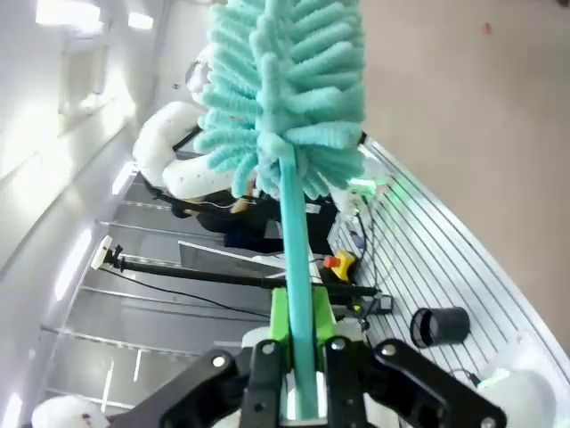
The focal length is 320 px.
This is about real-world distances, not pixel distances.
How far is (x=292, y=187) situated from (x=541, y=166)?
36.6 cm

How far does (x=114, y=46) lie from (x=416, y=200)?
3.669 m

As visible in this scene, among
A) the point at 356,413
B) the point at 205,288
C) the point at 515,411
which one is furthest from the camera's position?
the point at 205,288

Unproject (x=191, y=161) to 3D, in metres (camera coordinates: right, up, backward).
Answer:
(-0.265, 0.169, -0.867)

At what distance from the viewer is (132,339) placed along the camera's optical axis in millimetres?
2649

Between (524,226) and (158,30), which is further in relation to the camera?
(158,30)

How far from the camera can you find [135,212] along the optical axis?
161.53 inches

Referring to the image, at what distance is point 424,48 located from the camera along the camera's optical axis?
55.8 cm

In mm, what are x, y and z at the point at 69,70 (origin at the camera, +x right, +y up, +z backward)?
(-1850, 1294, -2092)

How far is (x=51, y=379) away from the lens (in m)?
1.911

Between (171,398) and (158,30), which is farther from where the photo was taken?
(158,30)

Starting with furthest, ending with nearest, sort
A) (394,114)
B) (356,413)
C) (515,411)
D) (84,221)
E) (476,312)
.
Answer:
(84,221) → (394,114) → (476,312) → (515,411) → (356,413)

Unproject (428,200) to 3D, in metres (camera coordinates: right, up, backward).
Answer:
(0.352, 0.053, -0.731)

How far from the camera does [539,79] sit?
0.985ft

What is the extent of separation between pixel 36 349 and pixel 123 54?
11.228ft

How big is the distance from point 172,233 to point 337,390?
4.283m

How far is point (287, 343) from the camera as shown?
0.394 feet

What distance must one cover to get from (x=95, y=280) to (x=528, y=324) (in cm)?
358.8

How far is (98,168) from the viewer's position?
333.2 cm

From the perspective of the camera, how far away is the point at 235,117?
0.482 ft

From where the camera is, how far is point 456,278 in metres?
0.605

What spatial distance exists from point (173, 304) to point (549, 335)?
3.367 m

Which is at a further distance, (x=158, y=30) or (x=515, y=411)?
(x=158, y=30)
